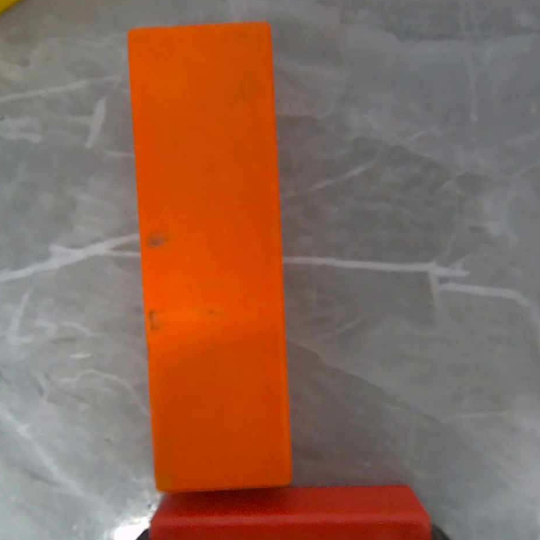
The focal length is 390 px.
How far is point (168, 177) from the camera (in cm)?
7.9
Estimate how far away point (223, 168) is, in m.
0.08
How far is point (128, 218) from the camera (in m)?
0.09
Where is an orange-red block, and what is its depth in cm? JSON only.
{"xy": [201, 70], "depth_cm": 7.8}
